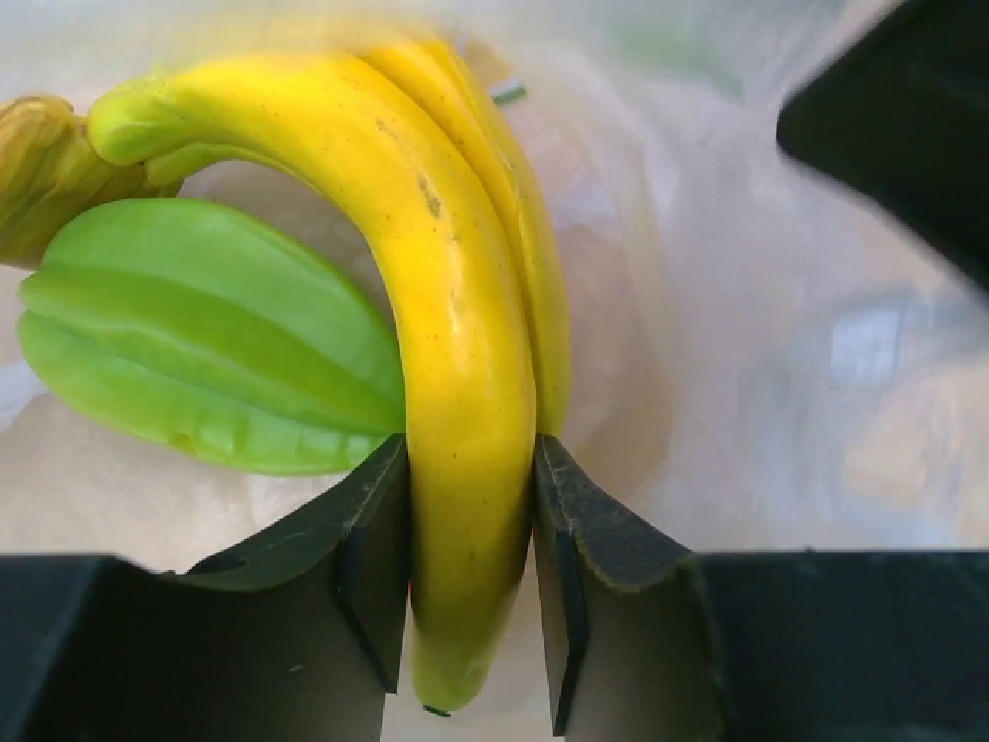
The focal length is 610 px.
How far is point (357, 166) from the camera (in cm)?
12.1
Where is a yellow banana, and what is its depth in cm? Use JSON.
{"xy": [421, 62], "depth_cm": 13.7}
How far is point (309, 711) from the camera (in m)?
0.072
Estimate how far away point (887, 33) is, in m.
0.100
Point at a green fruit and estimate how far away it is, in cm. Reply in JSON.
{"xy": [183, 323], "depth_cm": 15.3}
